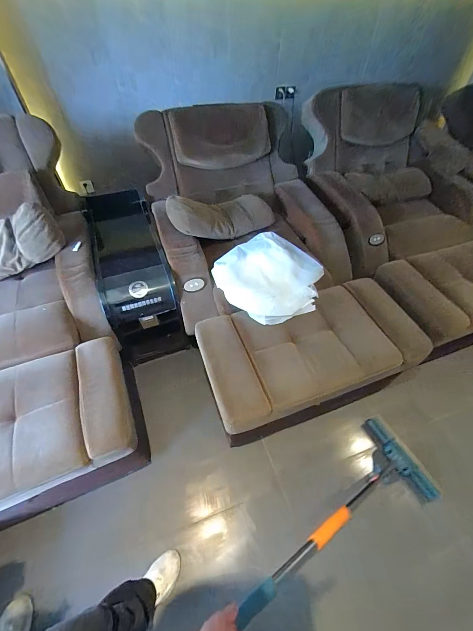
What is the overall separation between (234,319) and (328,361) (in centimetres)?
44.4

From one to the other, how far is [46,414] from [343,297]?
4.395ft

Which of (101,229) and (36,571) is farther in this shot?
(101,229)

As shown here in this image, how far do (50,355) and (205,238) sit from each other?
87.9 centimetres

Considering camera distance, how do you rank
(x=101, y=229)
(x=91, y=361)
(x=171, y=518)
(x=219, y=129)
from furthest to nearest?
(x=101, y=229) → (x=219, y=129) → (x=171, y=518) → (x=91, y=361)

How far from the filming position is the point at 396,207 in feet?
5.862

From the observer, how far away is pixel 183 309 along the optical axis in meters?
1.330

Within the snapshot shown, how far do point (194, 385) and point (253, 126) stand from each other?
1.482 meters

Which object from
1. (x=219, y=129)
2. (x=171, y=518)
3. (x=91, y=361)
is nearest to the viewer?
(x=91, y=361)

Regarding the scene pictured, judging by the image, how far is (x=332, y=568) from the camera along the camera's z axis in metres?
1.317

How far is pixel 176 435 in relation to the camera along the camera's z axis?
151.7cm

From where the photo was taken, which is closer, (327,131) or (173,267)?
(173,267)

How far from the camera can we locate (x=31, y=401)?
39.03 inches

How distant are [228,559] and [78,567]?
59.0 centimetres

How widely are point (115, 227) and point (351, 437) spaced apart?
175.2cm

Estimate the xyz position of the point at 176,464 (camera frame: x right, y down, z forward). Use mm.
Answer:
(-302, 742, 1389)

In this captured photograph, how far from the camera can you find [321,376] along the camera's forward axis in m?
0.979

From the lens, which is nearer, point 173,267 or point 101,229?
point 173,267

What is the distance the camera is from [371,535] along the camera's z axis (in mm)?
1379

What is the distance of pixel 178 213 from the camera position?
4.502 ft

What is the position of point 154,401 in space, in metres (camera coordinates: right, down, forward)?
(-0.476, 0.498, 1.611)

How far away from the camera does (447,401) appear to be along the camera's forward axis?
1.538m

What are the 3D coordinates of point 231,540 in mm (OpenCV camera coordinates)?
(-22, 919, 1137)
